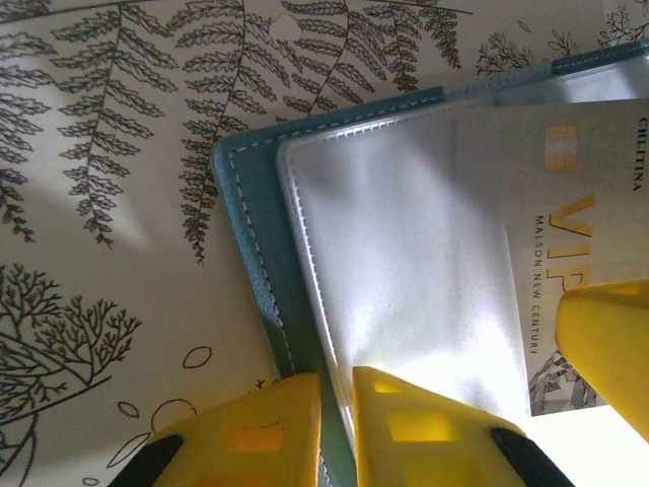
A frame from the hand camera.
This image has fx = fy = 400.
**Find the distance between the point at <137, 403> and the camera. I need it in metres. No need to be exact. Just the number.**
0.08

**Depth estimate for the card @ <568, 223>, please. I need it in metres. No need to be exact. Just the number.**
0.10

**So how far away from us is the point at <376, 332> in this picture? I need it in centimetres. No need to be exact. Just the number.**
9

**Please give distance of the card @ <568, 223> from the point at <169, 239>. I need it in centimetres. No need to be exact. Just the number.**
10

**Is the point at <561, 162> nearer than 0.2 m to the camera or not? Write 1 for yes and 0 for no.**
1

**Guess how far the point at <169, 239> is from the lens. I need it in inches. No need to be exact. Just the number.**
3

